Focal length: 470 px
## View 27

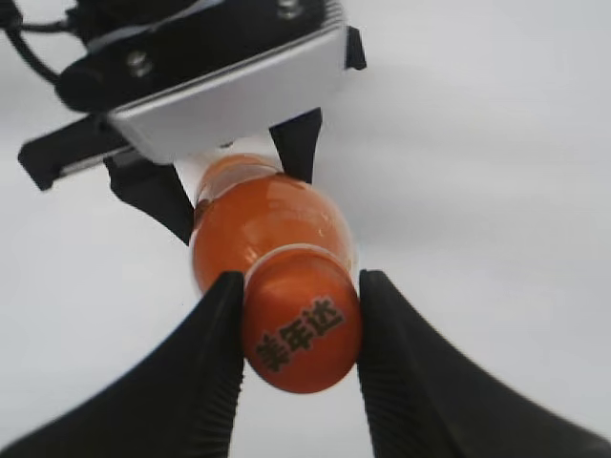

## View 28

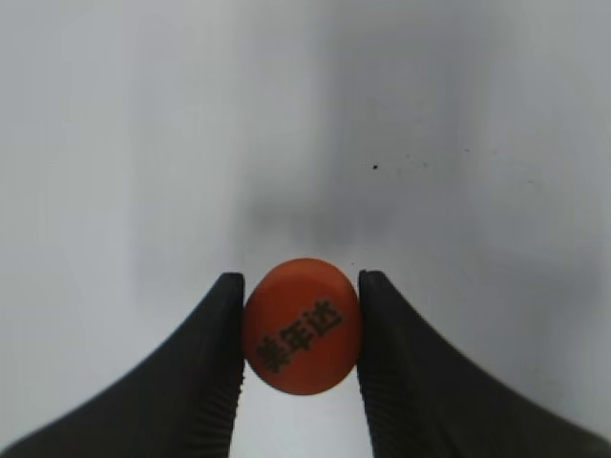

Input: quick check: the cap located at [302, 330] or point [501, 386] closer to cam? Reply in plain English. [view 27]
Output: That's point [501, 386].
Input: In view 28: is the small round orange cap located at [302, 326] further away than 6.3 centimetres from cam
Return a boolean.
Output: True
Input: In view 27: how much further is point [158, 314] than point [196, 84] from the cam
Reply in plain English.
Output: About 20.6 centimetres.
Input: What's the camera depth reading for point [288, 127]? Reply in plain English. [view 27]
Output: Depth: 21.3 centimetres.
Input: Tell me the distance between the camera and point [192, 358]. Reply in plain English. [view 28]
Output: Close to 8.0 centimetres.
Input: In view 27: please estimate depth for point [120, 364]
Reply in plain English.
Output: That's 33.3 centimetres.
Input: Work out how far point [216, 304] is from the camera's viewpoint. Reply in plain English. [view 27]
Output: About 9.9 centimetres.
